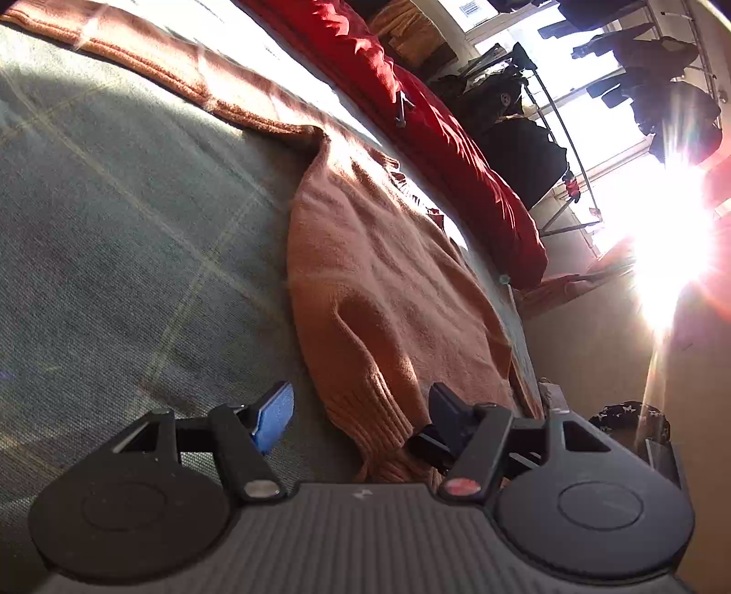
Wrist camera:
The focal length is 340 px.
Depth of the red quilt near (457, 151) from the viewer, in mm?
782 mm
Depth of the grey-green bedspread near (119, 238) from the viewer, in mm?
141 mm
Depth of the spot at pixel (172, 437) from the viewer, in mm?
71 mm
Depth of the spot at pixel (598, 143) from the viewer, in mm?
2156 mm
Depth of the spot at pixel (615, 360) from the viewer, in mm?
1503 mm
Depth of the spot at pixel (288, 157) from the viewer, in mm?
314 mm
